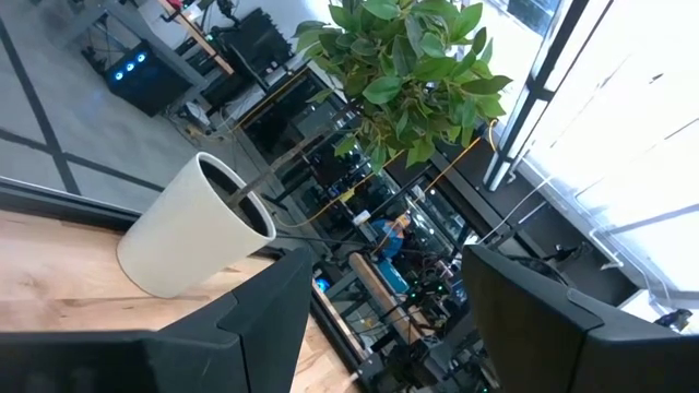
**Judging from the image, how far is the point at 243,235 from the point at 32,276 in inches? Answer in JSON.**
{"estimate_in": 7.0}

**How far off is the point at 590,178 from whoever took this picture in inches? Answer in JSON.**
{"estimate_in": 156.7}

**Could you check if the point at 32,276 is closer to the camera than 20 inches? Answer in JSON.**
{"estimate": true}

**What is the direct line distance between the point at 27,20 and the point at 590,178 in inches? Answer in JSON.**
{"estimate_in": 215.1}

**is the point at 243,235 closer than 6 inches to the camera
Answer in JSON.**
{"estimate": false}

